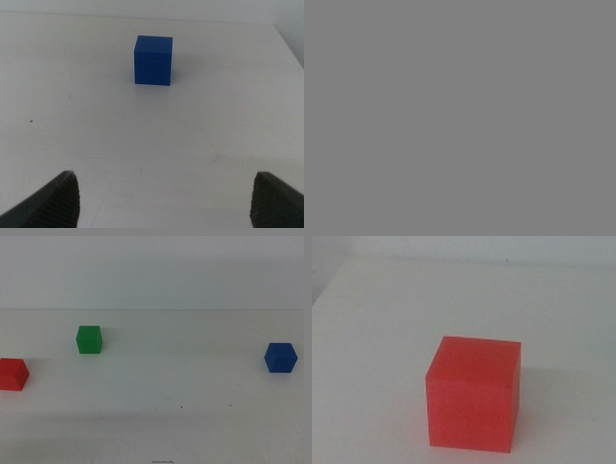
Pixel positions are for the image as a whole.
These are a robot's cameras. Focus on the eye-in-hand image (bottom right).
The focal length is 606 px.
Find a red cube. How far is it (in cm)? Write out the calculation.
Location: (473, 393)
Edges: (468, 449), (476, 338)
Size in pixels = √((476 − 468)² + (449 − 338)²) = 111 px
Real size ≈ 7.1 cm
Depth = focal length × real size / size in pixels = 606 × 7.1 / 111 = 38.8 cm
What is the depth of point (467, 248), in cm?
63.2
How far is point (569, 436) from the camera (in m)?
0.397
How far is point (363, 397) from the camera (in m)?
0.425
